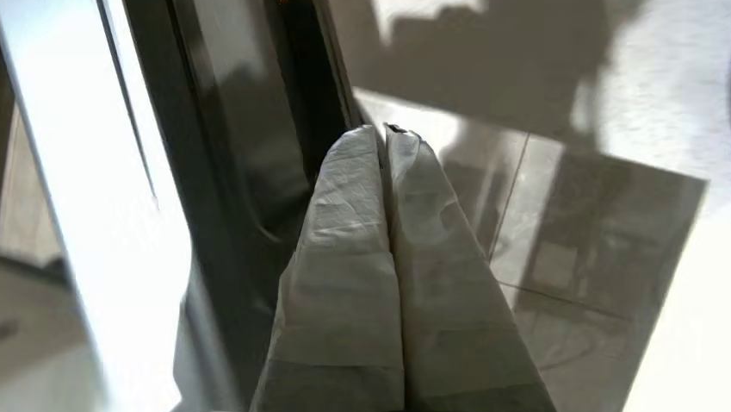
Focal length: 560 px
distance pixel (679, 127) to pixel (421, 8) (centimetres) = 17.7
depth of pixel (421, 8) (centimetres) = 36.0
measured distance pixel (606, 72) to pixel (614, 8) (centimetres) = 3.9
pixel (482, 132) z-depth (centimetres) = 37.2
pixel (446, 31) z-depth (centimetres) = 36.1
